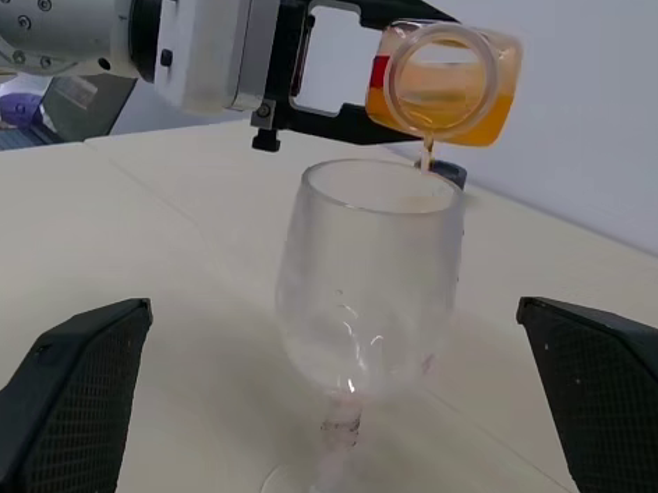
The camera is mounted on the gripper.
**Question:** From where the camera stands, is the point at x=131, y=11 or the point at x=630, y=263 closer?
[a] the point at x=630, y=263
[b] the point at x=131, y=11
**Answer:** [b] the point at x=131, y=11

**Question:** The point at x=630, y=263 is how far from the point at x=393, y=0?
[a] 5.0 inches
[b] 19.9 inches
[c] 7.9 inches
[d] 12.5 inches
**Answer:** [b] 19.9 inches

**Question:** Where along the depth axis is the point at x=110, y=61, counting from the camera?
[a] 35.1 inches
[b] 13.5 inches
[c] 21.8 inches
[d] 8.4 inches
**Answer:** [d] 8.4 inches

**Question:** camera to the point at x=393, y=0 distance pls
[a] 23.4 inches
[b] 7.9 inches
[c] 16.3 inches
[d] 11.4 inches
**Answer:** [b] 7.9 inches

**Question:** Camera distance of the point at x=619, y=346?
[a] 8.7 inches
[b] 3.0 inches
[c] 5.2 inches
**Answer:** [b] 3.0 inches

